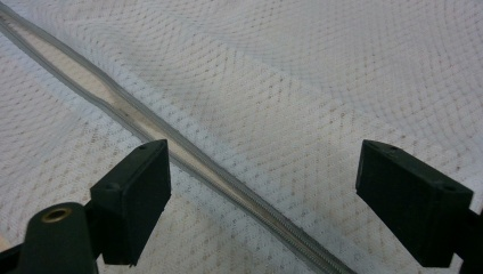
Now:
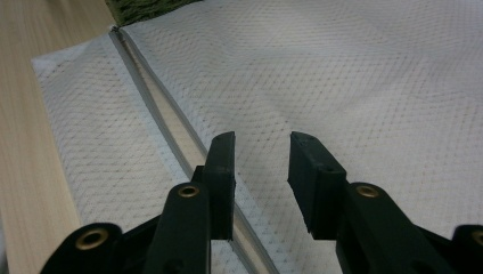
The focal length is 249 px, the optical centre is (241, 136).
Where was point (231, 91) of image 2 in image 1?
[115, 12]
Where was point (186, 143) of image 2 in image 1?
[76, 71]
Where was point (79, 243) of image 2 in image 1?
on the gripper
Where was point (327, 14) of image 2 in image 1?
out of view
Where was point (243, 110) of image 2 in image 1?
[131, 26]
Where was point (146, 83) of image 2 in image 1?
[18, 33]
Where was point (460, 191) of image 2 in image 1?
[354, 35]
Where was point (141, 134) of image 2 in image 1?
[21, 76]
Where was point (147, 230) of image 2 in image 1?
on the gripper
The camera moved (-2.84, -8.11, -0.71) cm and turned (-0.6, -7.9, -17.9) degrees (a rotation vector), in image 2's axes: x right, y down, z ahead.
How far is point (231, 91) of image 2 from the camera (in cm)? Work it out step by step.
Match in image 1: (115, 12)
Lens distortion: small
Corrected for the turn = (115, 12) rotated by (0.6, 7.9, 17.9) degrees = (196, -12)
Parallax in y = -12 − 91 = -103 px
Pixels from centre = -12 − 136 = -148 px
Depth = (focal length × move down − pixels from centre × move ahead) ÷ parallax = (249 × (-8.11) − (-148) × (-0.71)) ÷ (-103) = (-2019.39 − 105.08) ÷ (-103) = -2124.47 ÷ (-103) = 20.6 cm
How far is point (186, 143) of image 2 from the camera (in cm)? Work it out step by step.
Match in image 1: (76, 71)
Lens distortion: small
Corrected for the turn = (76, 71) rotated by (0.6, 7.9, 17.9) degrees = (146, 33)
Parallax in y = 33 − 143 = -110 px
Pixels from centre = 33 − 136 = -103 px
Depth = (focal length × move down − pixels from centre × move ahead) ÷ parallax = (249 × (-8.11) − (-103) × (-0.71)) ÷ (-110) = (-2019.39 − 73.13) ÷ (-110) = -2092.52 ÷ (-110) = 19.0 cm
